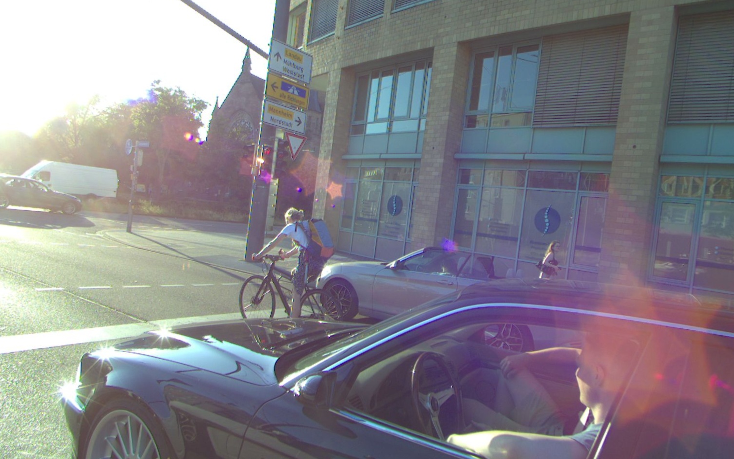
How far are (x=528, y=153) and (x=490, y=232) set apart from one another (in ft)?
7.89

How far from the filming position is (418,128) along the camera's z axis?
16.0 metres

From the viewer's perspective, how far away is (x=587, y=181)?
46.8 feet

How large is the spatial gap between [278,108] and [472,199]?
623 cm

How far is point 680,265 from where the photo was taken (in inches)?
432

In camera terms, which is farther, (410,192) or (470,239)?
(410,192)

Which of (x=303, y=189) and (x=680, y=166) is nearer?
(x=680, y=166)

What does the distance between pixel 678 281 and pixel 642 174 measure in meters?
2.52

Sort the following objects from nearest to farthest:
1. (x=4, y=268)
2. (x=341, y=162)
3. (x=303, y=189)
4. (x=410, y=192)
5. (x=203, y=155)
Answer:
(x=4, y=268)
(x=410, y=192)
(x=341, y=162)
(x=203, y=155)
(x=303, y=189)

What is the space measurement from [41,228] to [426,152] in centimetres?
1316

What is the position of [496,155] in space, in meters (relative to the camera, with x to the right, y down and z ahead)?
(3.69, -2.03, 13.64)

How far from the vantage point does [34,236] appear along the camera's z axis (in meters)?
13.6

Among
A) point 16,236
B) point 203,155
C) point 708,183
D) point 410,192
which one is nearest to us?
point 708,183

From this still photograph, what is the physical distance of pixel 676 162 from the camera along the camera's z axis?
10813 mm

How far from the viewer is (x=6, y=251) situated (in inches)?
393

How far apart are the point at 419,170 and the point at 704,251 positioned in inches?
328

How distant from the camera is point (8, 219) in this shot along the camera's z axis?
17106 mm

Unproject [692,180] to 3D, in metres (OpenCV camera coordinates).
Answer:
(7.84, -1.14, 11.53)

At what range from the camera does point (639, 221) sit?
10.8 meters

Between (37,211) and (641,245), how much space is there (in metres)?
24.6

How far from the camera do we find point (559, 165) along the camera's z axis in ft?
41.7

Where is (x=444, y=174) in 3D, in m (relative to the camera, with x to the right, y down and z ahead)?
(2.34, -1.60, 14.38)
